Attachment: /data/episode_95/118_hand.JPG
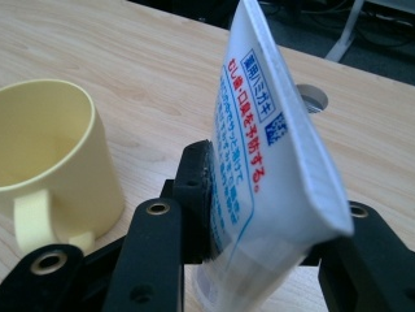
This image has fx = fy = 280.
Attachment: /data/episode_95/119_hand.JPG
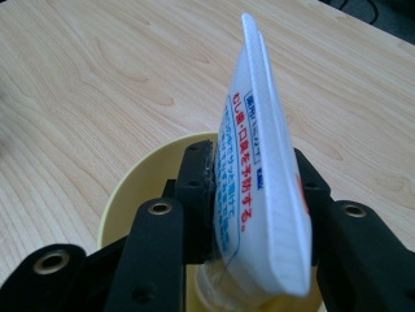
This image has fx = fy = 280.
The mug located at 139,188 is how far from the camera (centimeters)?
11.2 cm.

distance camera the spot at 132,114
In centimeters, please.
It's about 26.2 cm away.

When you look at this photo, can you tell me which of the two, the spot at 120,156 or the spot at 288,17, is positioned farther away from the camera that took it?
Probably the spot at 288,17.

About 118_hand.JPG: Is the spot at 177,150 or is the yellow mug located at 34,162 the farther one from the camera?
The spot at 177,150 is more distant.

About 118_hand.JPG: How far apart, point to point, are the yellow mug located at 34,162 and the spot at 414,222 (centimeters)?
Around 31.3 cm, point to point.

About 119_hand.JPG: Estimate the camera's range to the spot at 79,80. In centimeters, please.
Depth: 29.0 cm.

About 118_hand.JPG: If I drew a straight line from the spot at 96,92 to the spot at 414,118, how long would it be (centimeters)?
Around 36.0 cm, point to point.

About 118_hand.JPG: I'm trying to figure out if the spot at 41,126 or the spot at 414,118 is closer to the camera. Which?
The spot at 41,126 is nearer.

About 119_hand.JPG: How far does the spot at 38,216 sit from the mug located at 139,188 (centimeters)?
About 14.7 cm apart.

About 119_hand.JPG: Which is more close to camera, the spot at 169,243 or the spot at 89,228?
the spot at 169,243

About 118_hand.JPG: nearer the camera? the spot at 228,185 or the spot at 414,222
The spot at 228,185 is closest.

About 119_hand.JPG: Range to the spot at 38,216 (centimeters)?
The depth is 21.5 cm.

